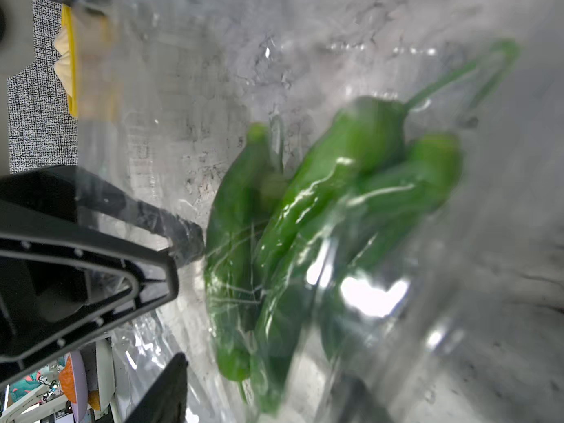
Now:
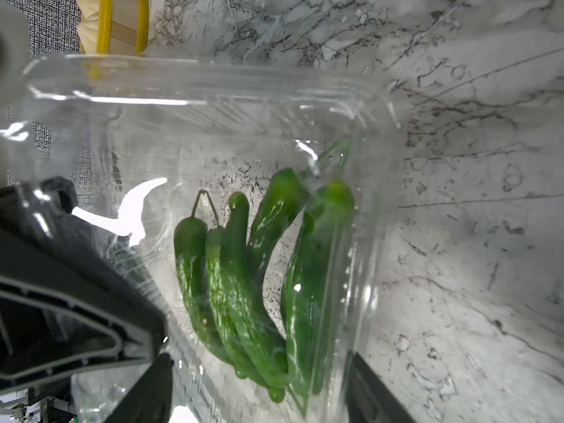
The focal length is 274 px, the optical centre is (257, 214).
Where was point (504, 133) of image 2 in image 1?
[434, 7]
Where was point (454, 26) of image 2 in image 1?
out of view
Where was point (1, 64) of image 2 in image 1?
moved
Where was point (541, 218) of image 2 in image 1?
[499, 96]
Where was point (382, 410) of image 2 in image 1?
on the gripper
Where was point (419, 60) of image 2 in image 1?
out of view
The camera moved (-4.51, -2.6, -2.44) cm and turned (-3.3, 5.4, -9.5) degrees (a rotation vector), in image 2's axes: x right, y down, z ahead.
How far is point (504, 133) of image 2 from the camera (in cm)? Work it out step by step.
Same point in image 1: (434, 7)
Lens distortion: small, but non-square pixels can throw off triangulation
Estimated depth: about 11.5 cm
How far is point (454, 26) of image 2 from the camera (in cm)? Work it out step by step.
Same point in image 1: out of view, so can't triangulate
Estimated depth: about 12.8 cm
